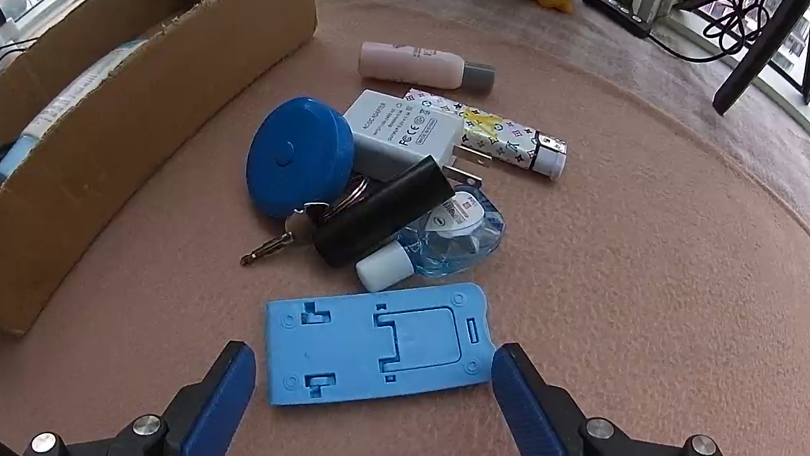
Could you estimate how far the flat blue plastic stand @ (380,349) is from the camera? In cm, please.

Approx. 12.4 cm

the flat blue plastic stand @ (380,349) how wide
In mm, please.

Approx. 36 mm

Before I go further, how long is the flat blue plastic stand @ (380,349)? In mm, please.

Approx. 76 mm

